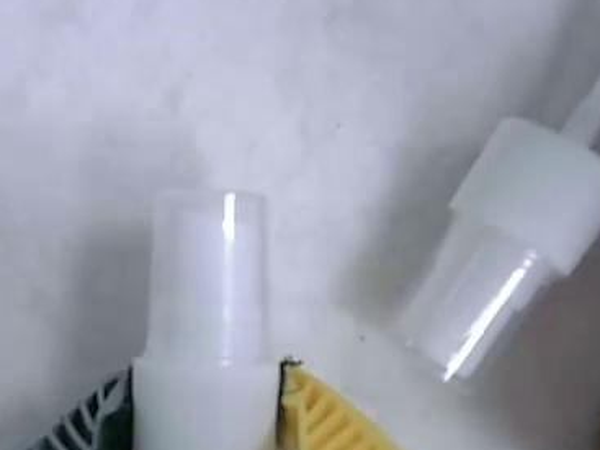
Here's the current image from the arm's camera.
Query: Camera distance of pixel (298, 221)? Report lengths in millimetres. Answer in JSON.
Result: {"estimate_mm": 137}
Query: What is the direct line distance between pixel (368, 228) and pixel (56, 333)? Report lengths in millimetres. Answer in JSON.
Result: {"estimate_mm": 61}
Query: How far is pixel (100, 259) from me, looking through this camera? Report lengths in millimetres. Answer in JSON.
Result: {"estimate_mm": 133}
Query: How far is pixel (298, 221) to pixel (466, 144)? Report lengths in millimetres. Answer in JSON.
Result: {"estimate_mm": 33}
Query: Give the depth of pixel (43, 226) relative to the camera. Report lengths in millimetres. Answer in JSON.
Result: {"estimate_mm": 132}
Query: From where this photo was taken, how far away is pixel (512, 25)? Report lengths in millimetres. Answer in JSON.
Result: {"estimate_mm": 142}
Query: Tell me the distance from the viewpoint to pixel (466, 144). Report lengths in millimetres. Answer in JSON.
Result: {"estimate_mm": 139}
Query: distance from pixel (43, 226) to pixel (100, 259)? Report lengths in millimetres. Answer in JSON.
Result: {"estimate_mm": 12}
